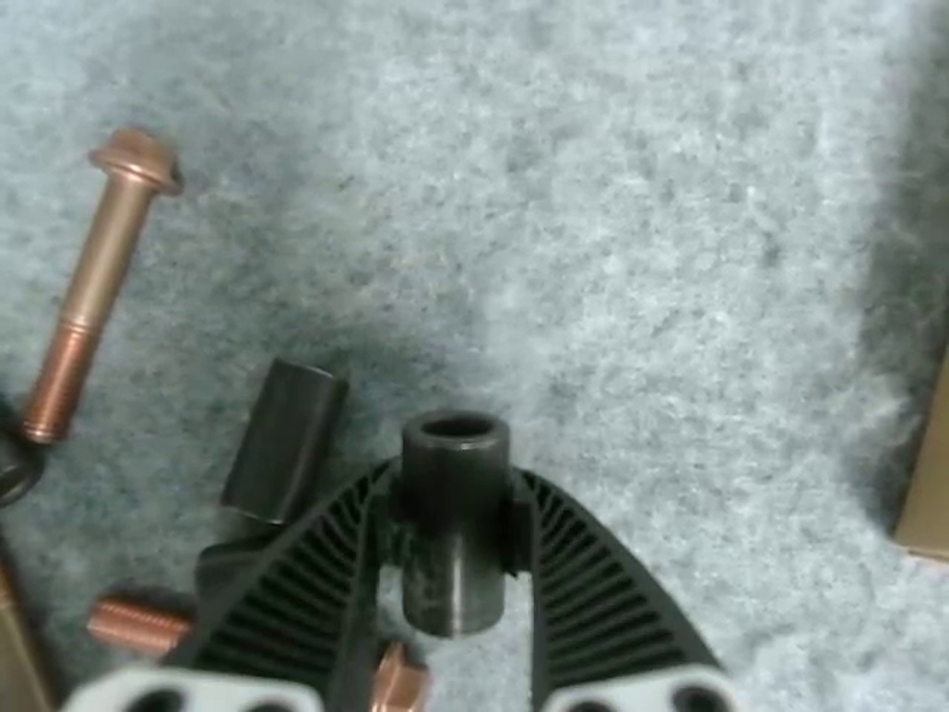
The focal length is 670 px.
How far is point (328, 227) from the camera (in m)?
0.161
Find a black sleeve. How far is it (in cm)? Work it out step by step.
Location: (455, 512)
Edge pixels: (457, 411), (457, 637)
Apparent size = 637 − 411 = 226 px
Physical size ≈ 3.9 cm
Distance = focal length × physical size / apparent size = 670 × 3.9 / 226 = 11.6 cm
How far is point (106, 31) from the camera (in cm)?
17.4
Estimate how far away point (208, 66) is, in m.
0.171
